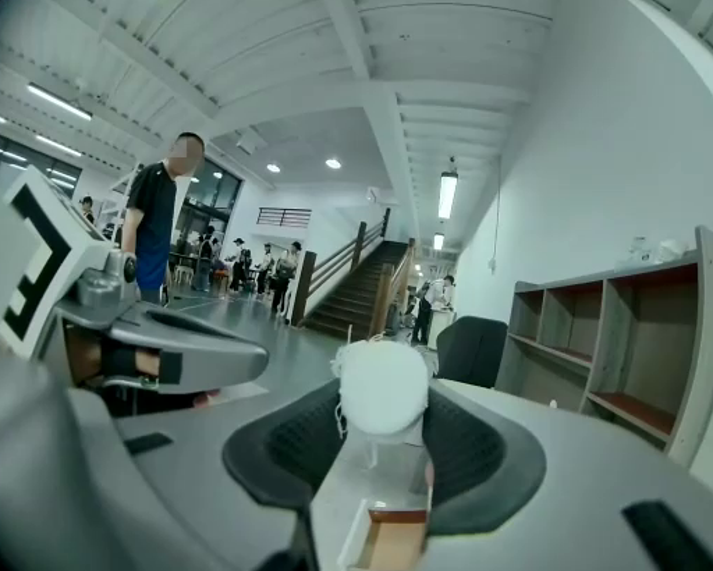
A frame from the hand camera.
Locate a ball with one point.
385,385
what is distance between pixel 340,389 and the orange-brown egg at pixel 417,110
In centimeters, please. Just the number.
Not in this picture
